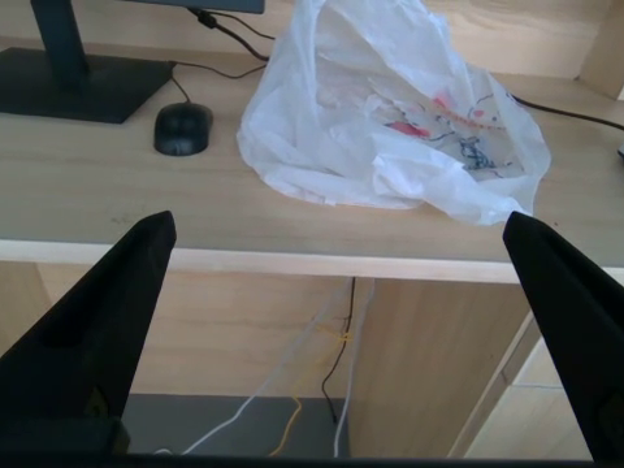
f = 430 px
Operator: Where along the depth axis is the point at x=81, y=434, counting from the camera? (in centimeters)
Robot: about 6.1 cm
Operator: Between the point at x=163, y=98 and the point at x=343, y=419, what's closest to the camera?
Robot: the point at x=163, y=98
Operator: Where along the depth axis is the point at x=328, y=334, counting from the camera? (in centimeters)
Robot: about 100.6 cm
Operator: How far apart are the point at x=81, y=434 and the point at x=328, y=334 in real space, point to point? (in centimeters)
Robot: about 97.1 cm
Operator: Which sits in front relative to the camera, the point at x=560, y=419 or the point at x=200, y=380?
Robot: the point at x=560, y=419
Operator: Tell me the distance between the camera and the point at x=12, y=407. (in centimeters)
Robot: about 6.4 cm
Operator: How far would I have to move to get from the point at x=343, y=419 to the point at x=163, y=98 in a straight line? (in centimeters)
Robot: about 93.1 cm
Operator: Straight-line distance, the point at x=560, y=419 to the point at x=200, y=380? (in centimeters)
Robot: about 93.6 cm
